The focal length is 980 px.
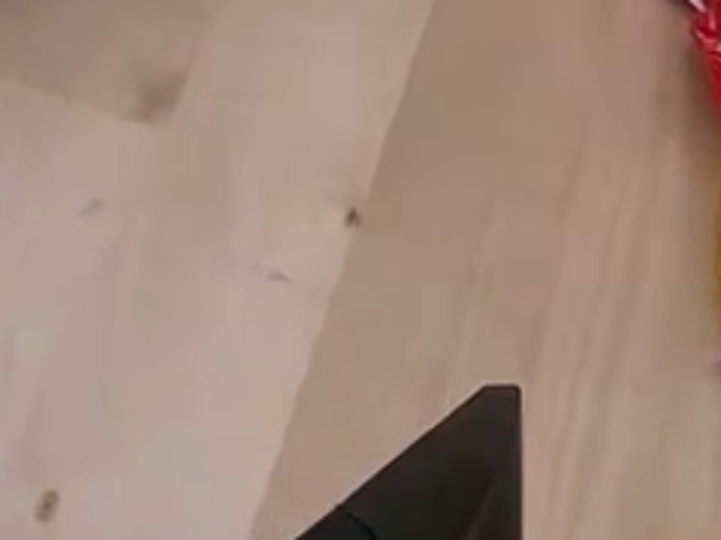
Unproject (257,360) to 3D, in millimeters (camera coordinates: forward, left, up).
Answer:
(212, 20, -19)

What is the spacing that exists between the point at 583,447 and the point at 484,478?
13.9 centimetres

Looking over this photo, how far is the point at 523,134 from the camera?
239 mm

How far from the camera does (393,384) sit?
0.213 m

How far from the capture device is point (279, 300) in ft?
0.713

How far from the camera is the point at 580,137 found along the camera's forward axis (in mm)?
241

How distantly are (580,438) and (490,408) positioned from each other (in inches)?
4.85

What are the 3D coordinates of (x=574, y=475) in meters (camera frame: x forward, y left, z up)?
(0.209, -0.047, -0.045)

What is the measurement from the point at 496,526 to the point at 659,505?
0.141m

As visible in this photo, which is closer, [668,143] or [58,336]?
[58,336]

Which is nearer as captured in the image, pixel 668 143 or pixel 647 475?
pixel 647 475

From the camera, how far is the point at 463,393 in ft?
0.701

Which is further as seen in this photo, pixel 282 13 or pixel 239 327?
pixel 282 13

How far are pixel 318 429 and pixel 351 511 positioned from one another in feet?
0.436

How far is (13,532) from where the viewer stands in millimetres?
196

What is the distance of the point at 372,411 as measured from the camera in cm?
21.0

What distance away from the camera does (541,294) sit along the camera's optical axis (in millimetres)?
224

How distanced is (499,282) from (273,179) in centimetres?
5.6

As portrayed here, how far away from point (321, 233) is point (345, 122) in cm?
2.9

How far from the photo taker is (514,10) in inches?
9.94

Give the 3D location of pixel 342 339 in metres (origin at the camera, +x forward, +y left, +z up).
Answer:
(0.215, 0.003, -0.015)
